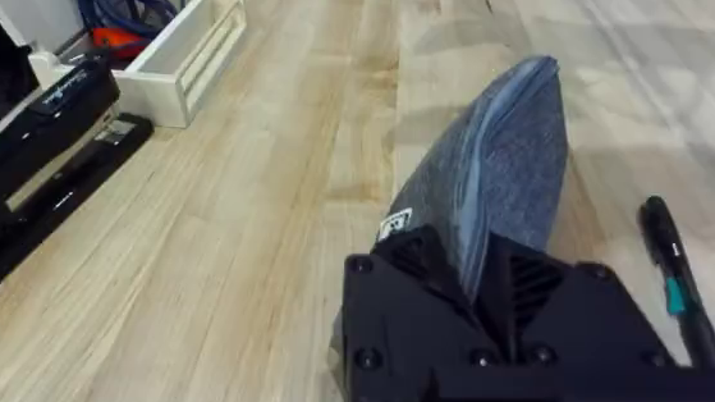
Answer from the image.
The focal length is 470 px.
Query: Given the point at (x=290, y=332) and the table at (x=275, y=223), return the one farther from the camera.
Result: table at (x=275, y=223)
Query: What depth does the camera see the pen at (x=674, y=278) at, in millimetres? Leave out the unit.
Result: 278
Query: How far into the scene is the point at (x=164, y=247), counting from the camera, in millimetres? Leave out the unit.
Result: 280
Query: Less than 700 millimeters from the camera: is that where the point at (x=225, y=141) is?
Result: yes
